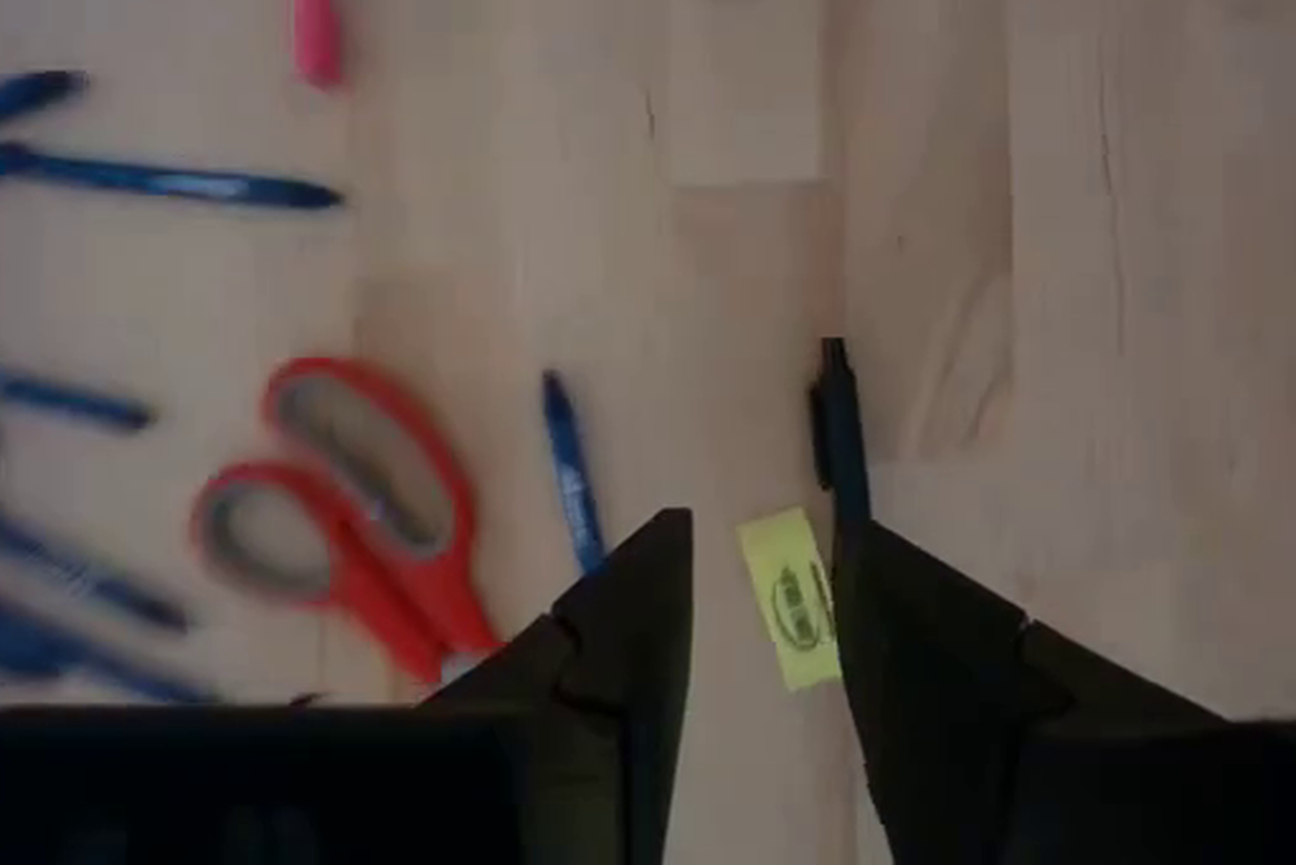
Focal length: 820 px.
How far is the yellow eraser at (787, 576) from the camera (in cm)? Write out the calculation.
Physical span ≈ 5.2 cm
Endpoints: (770, 518), (819, 681)
Apparent span = √((819 - 770)² + (681 - 518)²) = 170 px
Depth = focal length · physical span / apparent span = 820 · 5.2 / 170 = 25.1 cm
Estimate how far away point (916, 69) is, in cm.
22.2
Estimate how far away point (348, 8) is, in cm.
22.4
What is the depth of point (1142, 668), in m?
0.24
